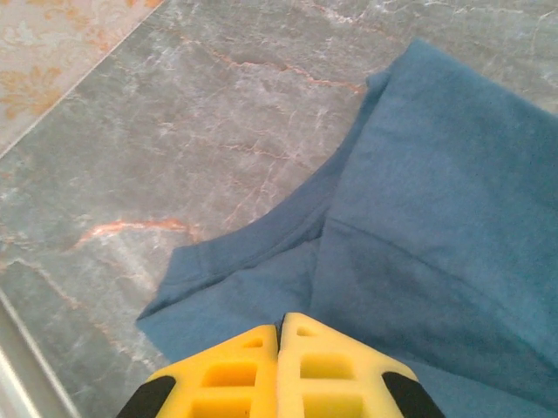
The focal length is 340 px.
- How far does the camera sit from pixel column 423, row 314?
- 17.2 cm
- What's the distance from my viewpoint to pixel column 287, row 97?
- 21.4 cm
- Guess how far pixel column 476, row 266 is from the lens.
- 17.2 cm
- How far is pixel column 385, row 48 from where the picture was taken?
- 20.9 cm
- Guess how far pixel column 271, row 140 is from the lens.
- 20.9 cm
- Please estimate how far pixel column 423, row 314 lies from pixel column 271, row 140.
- 12.8 cm
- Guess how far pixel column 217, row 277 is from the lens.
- 18.6 cm
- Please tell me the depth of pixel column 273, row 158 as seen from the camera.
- 20.6 cm
